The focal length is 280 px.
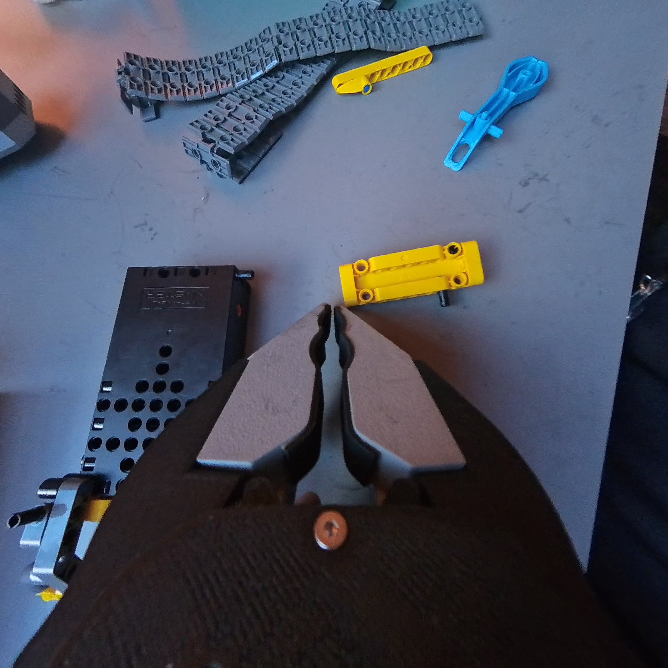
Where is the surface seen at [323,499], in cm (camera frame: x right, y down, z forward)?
(-0.5, 7.9, 13.4)

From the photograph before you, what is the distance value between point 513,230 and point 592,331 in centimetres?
6.9

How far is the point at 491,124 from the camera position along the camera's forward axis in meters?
0.164

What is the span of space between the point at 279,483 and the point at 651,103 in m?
0.305

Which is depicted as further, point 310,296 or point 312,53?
point 312,53

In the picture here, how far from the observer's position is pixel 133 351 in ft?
0.430

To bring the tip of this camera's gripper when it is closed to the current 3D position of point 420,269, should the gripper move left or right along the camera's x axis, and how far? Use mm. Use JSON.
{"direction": "right", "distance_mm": 47}

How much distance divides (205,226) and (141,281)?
2.24 inches

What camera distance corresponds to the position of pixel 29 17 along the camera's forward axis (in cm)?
23.8

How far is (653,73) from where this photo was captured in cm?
18.5

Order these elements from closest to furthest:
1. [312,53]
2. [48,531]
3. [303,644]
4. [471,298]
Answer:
[303,644]
[48,531]
[471,298]
[312,53]

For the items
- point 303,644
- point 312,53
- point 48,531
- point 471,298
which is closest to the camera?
point 303,644

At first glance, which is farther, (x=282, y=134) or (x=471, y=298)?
(x=282, y=134)

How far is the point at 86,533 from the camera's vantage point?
121 mm

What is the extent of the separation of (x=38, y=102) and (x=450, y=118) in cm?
30.4

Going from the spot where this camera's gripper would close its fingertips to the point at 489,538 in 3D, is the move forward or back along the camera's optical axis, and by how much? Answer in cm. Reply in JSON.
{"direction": "back", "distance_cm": 10.3}

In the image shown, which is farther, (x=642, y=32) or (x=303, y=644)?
(x=642, y=32)

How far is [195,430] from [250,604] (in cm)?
4.1

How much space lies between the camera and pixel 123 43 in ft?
0.734

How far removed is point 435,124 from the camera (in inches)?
7.33

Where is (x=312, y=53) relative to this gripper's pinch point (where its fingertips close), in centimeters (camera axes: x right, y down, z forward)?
(-1.4, -17.1, 3.4)

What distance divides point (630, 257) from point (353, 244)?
0.153 meters

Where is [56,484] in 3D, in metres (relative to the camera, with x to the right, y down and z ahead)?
(-0.109, 0.059, 0.110)

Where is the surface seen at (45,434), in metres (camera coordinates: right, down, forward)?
(-0.153, 0.053, 0.149)

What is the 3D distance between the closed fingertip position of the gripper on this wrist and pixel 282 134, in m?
0.131

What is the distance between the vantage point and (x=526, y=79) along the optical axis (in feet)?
0.587

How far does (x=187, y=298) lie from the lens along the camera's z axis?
0.137m
